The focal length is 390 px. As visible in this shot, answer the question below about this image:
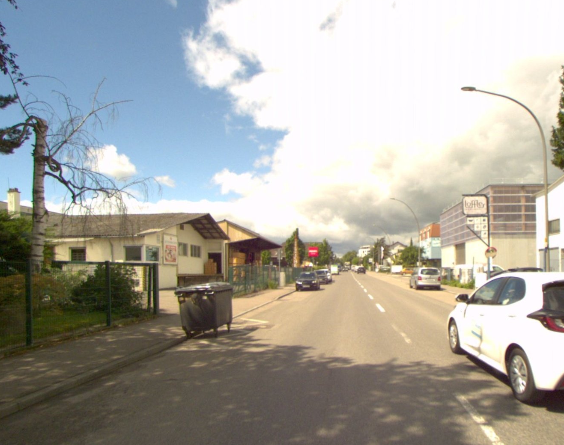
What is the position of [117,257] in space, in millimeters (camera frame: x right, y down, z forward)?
(-10491, 2498, 27584)

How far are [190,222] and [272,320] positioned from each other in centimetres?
2296

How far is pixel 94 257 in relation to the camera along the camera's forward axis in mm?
27838

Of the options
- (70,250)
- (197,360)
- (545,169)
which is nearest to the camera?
(197,360)

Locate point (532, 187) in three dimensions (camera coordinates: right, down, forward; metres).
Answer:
(32.89, -4.71, 47.35)

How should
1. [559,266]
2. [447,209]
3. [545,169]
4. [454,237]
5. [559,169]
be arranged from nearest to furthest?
[559,169], [545,169], [559,266], [454,237], [447,209]

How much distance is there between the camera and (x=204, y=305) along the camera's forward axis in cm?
931

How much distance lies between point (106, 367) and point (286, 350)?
3.26 metres

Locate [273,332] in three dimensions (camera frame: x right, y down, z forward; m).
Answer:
(-0.18, 3.00, 10.44)

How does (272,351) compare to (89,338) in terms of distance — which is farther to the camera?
(89,338)

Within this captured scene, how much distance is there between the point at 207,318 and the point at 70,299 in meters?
6.19

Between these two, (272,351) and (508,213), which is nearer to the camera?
(272,351)

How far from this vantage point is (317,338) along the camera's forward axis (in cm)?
917

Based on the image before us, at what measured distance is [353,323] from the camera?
11.3 meters

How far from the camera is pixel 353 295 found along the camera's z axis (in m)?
22.6

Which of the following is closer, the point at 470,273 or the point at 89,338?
the point at 89,338

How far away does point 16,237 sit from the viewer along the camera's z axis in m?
14.1

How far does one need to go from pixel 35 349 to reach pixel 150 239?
65.7 ft

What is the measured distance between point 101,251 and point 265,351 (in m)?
22.7

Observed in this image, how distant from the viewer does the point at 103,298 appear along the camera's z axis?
10.5m

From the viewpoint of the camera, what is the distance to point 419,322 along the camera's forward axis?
10770mm

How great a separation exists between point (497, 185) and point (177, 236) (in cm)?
3996

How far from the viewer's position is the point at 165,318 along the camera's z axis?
13357 millimetres
